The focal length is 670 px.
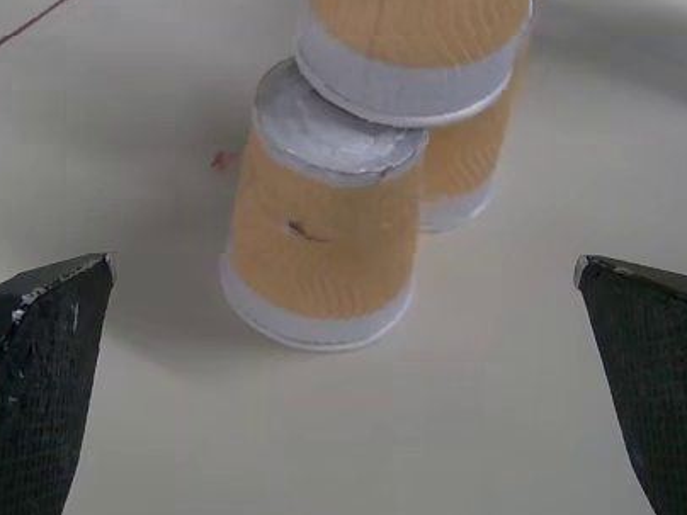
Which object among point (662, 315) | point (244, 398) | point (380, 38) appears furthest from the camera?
point (244, 398)

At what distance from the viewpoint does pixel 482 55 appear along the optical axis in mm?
176

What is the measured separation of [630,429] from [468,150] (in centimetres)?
16.2

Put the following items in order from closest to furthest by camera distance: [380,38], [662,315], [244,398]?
[662,315], [380,38], [244,398]

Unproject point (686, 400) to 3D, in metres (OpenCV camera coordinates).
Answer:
(0.039, 0.016, 0.080)

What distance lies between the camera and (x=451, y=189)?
0.254 m

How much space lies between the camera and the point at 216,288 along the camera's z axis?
0.782 ft

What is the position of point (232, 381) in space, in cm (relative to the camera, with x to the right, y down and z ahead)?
(-3.7, 4.1, 22.0)

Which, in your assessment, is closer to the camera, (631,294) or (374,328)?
(631,294)

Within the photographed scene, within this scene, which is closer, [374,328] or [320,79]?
[320,79]

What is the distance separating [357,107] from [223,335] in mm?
94

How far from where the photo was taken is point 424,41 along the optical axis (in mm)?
167

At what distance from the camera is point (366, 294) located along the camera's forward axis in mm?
213

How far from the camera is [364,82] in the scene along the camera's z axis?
17.6 cm

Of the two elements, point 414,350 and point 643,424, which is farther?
point 414,350

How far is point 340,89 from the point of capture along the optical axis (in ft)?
0.592

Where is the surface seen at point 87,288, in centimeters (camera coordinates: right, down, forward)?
(-3.4, 0.4, 8.7)

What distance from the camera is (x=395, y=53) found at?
0.556 ft

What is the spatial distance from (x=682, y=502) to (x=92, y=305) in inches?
3.00

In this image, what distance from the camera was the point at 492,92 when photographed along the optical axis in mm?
190

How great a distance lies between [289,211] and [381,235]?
0.093 feet

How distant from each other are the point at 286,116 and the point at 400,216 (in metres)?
0.044

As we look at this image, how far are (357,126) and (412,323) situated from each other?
8.5 cm
